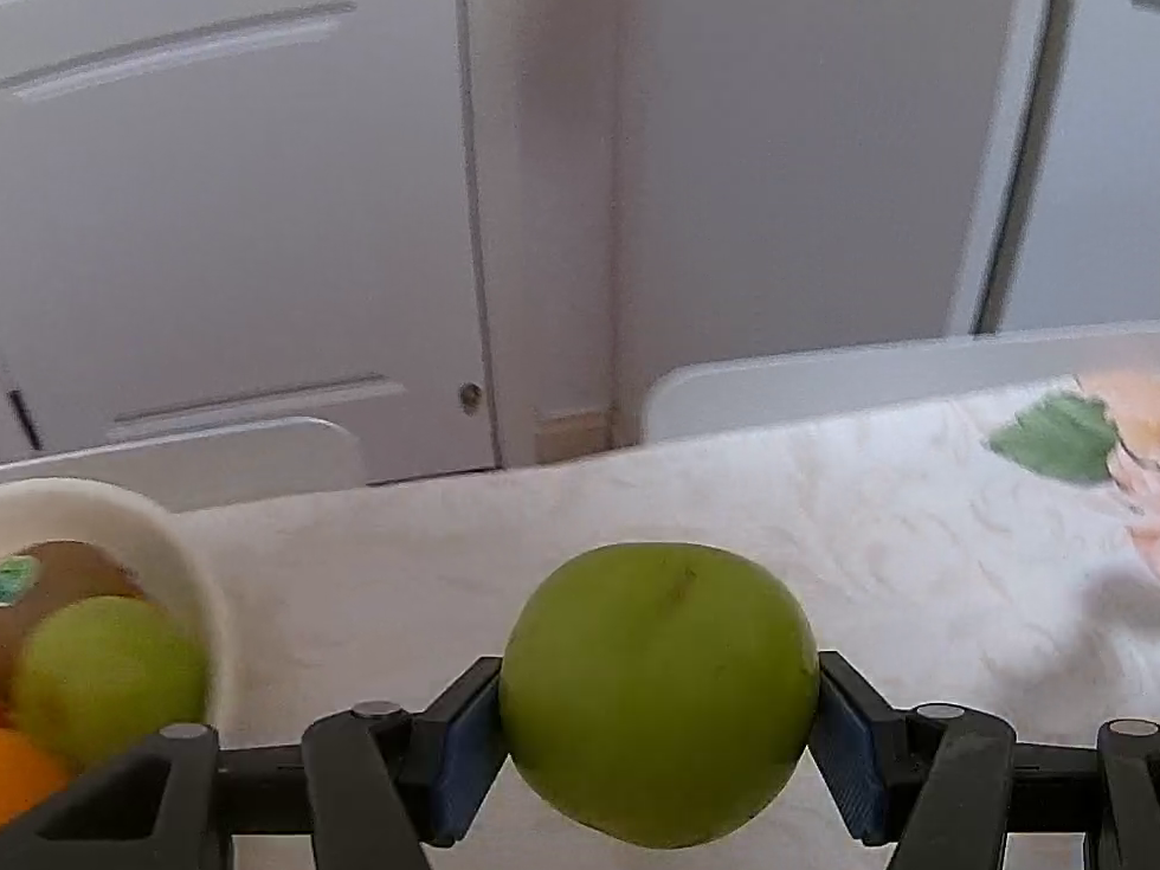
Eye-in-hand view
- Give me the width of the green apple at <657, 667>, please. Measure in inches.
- 1.8 inches.
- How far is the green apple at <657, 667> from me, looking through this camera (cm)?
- 11.9 centimetres.
